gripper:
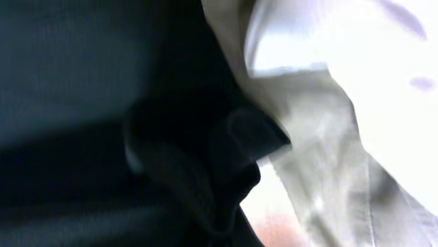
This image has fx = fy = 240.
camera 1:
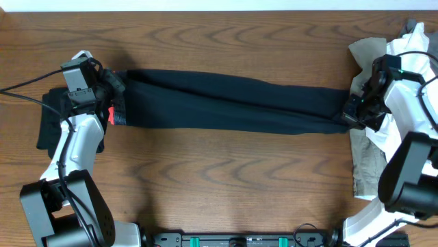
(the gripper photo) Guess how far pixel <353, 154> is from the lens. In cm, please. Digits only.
12.6
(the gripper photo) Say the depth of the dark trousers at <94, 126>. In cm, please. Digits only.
13.8
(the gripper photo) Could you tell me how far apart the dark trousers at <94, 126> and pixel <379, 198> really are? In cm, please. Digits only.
16.6
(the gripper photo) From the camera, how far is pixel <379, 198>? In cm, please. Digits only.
12.8
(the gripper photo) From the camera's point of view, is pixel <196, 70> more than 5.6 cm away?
Yes
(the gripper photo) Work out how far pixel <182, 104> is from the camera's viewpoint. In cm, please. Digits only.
12.6
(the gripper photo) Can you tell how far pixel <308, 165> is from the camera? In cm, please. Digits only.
13.4
